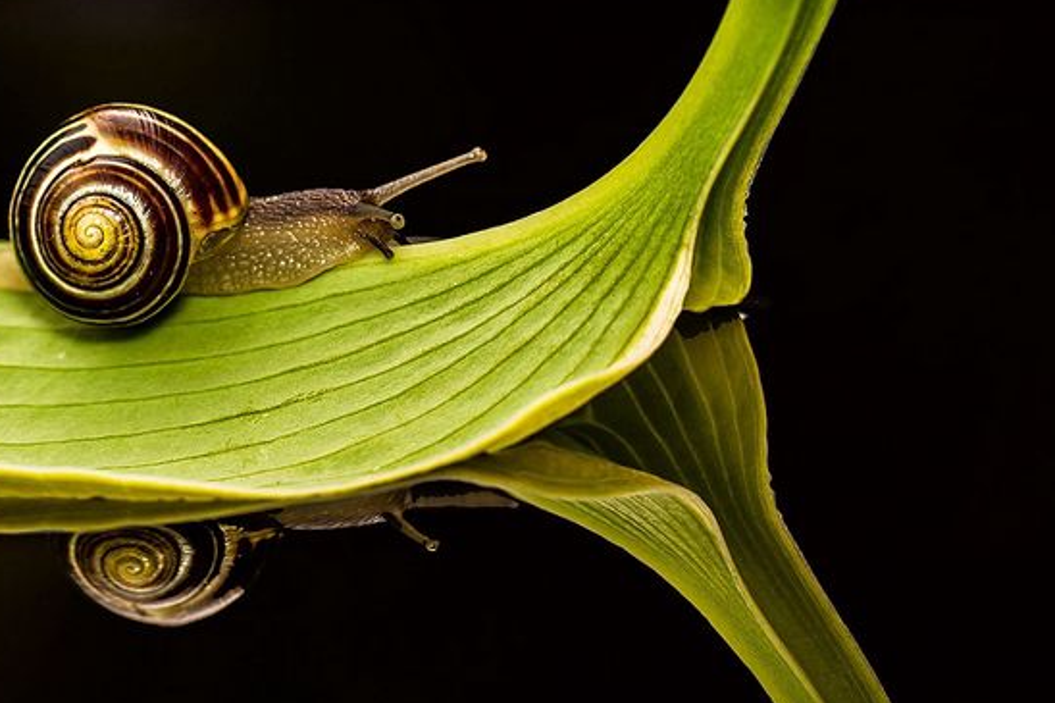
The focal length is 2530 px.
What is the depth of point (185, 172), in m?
0.219
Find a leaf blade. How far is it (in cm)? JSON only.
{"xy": [205, 366], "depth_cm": 21.7}
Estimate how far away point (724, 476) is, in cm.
20.4
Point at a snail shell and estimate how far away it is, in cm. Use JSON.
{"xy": [120, 210], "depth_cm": 21.4}
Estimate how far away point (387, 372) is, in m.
0.211
